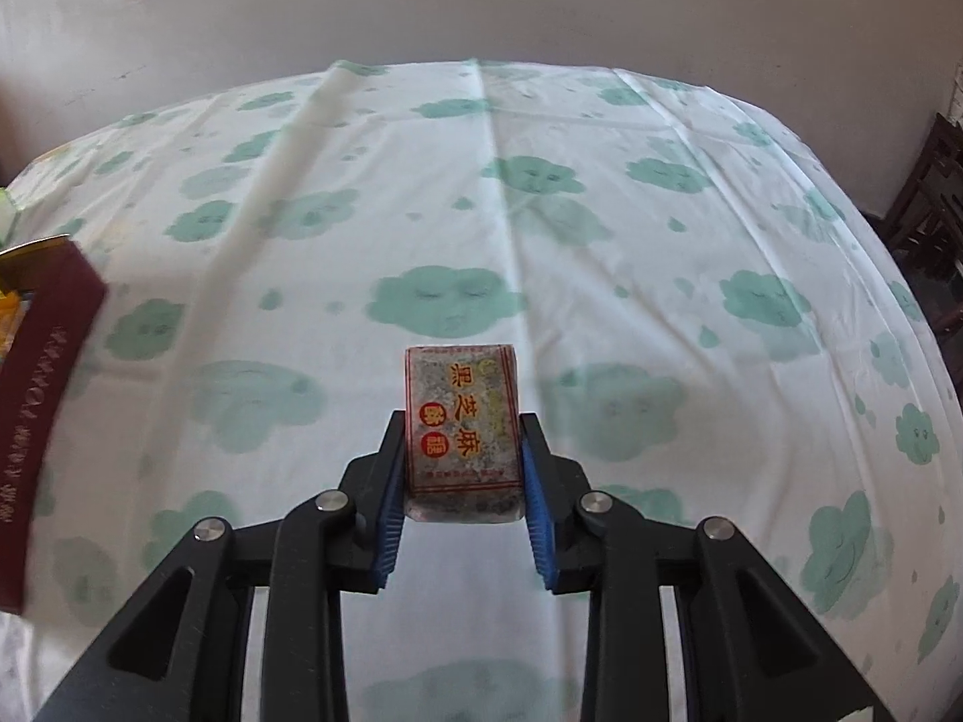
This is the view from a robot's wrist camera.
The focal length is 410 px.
what depth is the grey sesame snack block at
(in cm) Don't use digits.
=> Eleven centimetres
5 centimetres wide hole, the grey sesame snack block pass or not
True or false?
=> True
